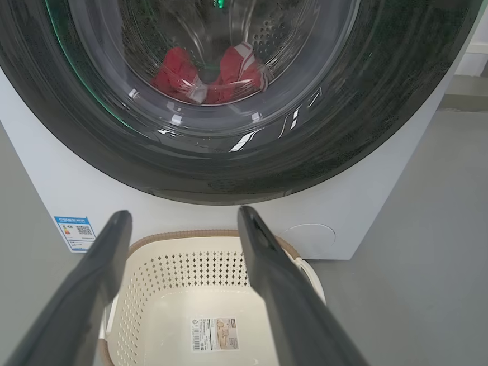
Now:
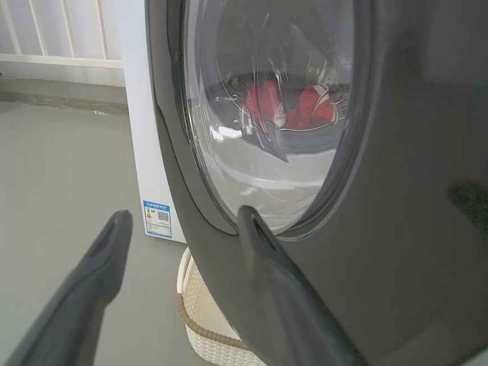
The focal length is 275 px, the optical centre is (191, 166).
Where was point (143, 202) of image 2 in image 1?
[55, 218]
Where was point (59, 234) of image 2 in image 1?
out of view
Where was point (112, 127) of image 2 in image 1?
hidden
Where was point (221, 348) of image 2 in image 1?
out of view
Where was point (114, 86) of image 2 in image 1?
hidden
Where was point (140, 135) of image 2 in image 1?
[23, 140]
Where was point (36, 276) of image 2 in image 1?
out of view
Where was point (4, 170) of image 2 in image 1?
out of view
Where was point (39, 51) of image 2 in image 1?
out of view
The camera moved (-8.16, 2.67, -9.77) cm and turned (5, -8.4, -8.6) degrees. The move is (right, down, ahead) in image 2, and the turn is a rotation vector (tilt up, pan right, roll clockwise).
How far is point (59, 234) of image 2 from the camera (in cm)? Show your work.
Match in image 1: out of view, so can't triangulate
Estimated depth ≈ 70.5 cm
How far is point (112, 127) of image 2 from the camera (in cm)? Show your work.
Match in image 1: hidden, so can't triangulate
Estimated depth ≈ 121.5 cm
